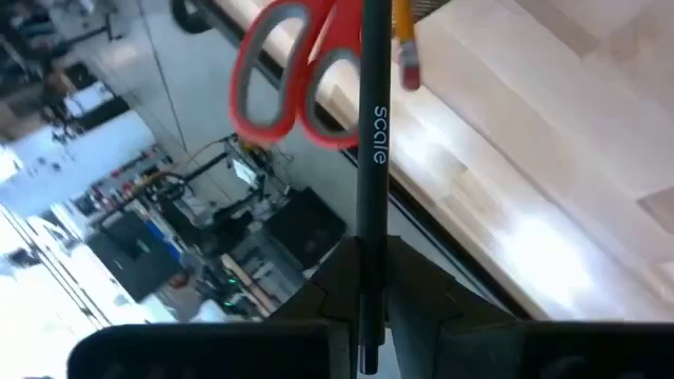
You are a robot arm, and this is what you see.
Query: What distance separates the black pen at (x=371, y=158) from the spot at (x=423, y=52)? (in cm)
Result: About 20.5 cm, straight-line.
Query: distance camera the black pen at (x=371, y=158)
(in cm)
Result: 10.5 cm.
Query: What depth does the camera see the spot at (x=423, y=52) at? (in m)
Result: Approximately 0.273 m.
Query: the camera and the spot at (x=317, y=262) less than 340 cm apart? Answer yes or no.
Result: Yes
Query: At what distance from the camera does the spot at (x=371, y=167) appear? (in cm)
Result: Looks like 10.5 cm.
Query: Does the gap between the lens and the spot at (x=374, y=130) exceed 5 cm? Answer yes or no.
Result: Yes
